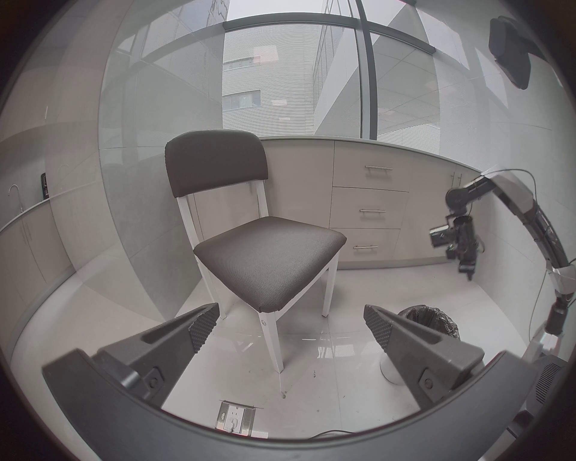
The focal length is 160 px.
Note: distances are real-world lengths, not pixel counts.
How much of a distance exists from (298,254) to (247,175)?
1.223 ft

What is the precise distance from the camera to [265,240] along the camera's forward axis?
1.529 ft

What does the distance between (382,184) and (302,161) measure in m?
0.43

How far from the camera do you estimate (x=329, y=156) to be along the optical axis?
2.225 ft

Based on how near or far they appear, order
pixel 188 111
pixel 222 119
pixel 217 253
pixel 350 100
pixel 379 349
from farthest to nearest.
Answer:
pixel 222 119
pixel 350 100
pixel 188 111
pixel 379 349
pixel 217 253

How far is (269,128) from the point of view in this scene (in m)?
1.06

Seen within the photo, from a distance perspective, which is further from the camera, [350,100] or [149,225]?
[350,100]

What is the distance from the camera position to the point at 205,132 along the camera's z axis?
41.6 cm

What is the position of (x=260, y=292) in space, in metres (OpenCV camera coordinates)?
(-0.051, 0.118, 0.278)

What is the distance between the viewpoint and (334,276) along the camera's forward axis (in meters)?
0.57

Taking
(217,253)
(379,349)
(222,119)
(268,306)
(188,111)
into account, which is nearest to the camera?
(268,306)

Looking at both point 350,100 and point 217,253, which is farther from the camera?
point 350,100

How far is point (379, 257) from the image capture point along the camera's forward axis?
89.2 cm

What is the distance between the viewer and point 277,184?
750 millimetres

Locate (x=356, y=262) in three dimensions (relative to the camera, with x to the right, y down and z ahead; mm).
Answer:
(458, 220, 970)

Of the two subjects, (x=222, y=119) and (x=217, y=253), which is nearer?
(x=217, y=253)

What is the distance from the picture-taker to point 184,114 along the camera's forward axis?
634mm

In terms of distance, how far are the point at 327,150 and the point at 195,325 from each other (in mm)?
770

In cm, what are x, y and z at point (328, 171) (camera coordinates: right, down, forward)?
(20.0, -28.0, 70.6)

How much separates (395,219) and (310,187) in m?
0.53

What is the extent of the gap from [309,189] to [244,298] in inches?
23.85

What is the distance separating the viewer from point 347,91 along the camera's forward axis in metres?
0.88

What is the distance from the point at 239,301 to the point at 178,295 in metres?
0.34
